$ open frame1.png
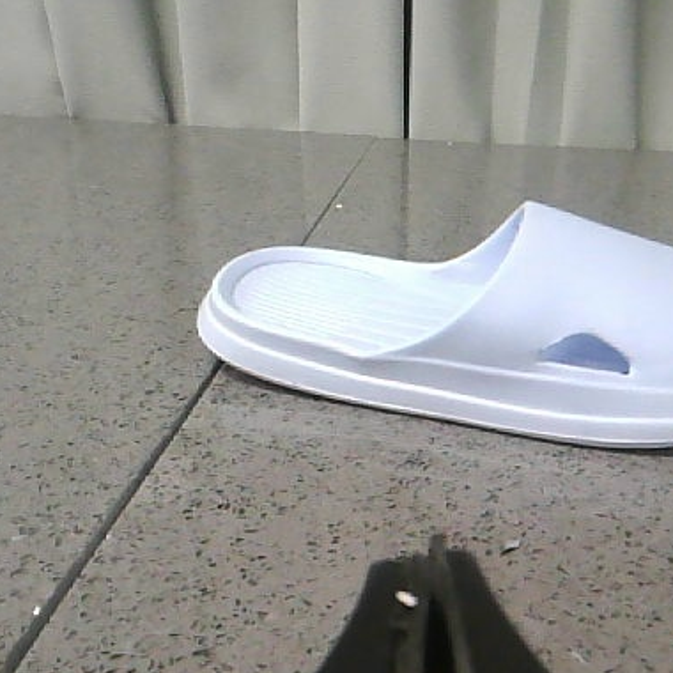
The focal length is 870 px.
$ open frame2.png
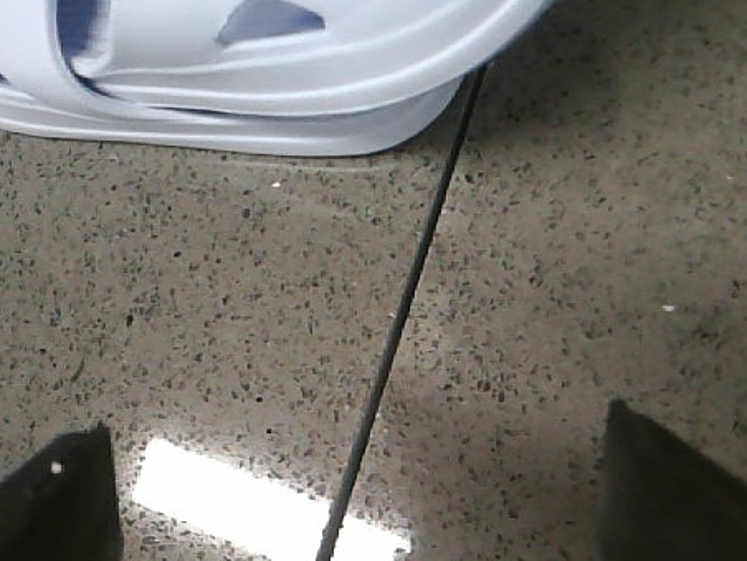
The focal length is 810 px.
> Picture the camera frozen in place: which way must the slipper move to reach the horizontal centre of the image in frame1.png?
left
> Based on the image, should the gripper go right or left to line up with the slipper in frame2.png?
left
